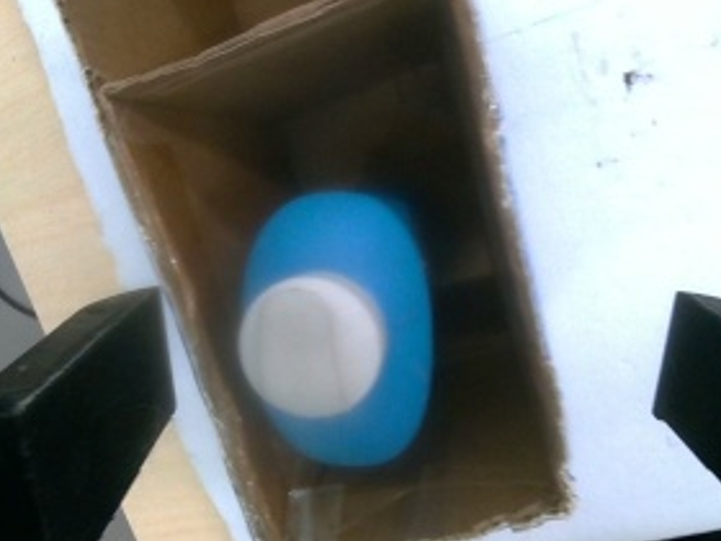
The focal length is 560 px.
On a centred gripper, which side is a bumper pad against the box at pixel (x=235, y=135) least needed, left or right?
Right.
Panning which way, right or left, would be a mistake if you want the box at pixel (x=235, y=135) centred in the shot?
Right.
